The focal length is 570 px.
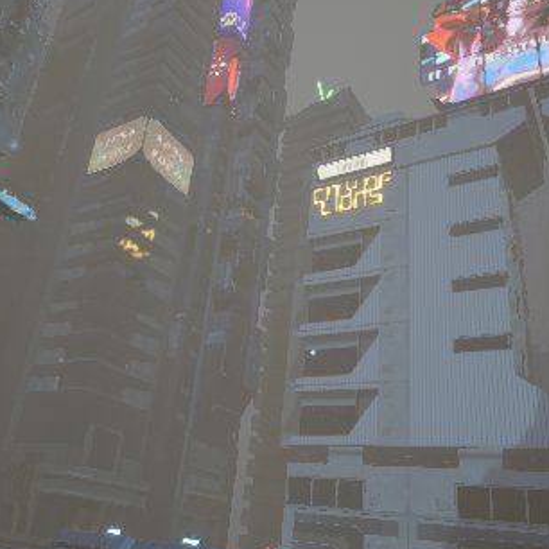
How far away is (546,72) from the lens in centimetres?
6053

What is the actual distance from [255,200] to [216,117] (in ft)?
39.9

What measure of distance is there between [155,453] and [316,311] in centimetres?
2249

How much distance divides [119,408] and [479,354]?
1321 inches

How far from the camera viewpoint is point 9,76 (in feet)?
162

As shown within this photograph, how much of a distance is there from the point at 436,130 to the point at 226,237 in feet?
86.4

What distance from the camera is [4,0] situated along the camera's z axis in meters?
48.2

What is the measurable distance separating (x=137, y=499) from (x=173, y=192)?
3339 centimetres

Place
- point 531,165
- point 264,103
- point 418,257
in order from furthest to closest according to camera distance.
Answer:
point 264,103, point 531,165, point 418,257

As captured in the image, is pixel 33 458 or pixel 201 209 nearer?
pixel 33 458

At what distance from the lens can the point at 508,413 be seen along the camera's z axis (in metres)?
48.7

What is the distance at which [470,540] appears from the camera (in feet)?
151

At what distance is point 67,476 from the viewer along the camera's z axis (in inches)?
1846

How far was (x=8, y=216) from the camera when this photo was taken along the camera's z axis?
33.9m

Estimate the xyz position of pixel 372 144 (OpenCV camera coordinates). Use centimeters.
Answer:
(1129, -1530, 6856)

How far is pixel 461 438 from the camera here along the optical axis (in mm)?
49706

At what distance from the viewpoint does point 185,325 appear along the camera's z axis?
6061 cm

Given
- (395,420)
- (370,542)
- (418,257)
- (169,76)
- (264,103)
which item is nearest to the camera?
(370,542)

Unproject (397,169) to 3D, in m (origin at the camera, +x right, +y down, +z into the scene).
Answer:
(13.49, -11.69, 65.11)

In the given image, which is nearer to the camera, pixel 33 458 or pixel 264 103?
pixel 33 458

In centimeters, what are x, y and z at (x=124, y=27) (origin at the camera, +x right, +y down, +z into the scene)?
(-2028, -3304, 7604)

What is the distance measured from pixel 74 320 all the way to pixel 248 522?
3505 centimetres
